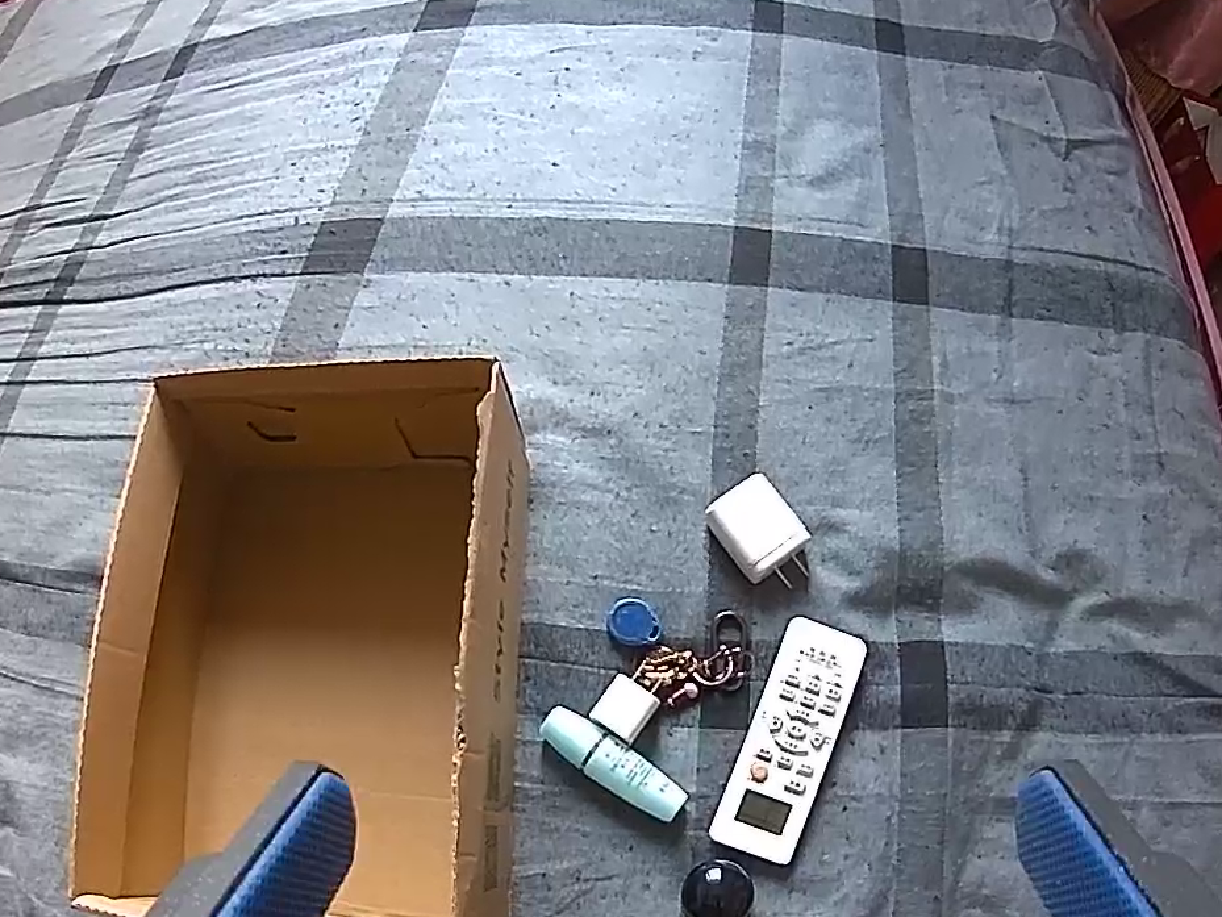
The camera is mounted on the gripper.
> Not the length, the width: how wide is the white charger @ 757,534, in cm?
~4.7 cm
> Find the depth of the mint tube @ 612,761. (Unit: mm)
~418 mm
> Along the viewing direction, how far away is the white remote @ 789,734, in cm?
~43.2 cm
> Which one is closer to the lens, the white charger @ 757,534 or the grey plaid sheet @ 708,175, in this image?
The white charger
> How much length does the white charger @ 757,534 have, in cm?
~6.9 cm
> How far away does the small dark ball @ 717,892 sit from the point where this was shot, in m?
~0.381 m
